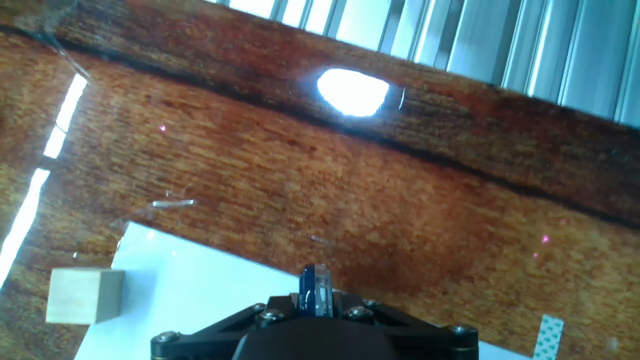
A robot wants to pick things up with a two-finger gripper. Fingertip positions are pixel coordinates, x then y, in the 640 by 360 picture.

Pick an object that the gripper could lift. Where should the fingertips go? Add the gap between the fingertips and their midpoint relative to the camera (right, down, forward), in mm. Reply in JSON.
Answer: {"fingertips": [[56, 350], [129, 235]], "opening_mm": 82, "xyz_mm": [-145, 73, 286]}

